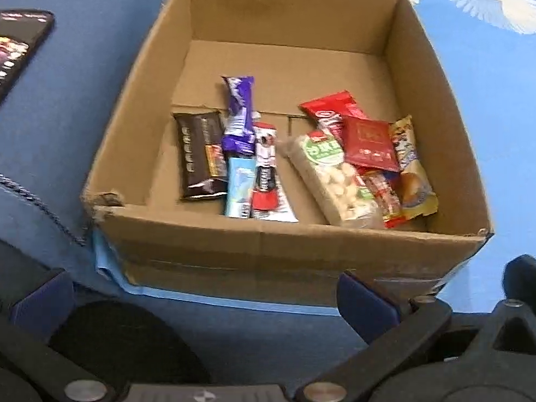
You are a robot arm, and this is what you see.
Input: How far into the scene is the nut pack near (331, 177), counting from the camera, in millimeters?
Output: 340 mm
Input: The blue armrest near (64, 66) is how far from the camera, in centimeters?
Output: 33.8 cm
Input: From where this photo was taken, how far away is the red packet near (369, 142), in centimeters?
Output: 35.9 cm
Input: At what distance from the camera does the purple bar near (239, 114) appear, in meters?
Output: 0.391 m
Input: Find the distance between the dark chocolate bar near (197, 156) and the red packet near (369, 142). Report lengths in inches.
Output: 6.4 in
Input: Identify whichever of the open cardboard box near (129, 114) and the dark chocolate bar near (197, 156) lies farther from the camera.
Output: the dark chocolate bar
